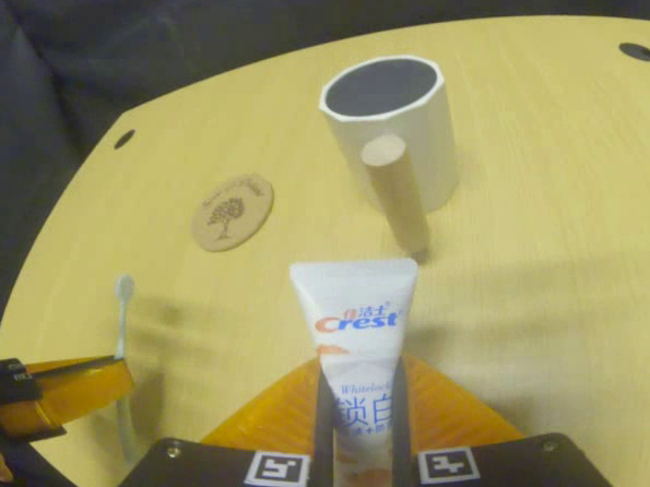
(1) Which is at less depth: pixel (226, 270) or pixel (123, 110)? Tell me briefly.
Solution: Closer: pixel (226, 270)
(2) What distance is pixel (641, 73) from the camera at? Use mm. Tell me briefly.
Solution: Around 223 mm.
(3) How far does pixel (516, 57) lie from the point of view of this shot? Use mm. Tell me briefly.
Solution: About 312 mm from the camera.
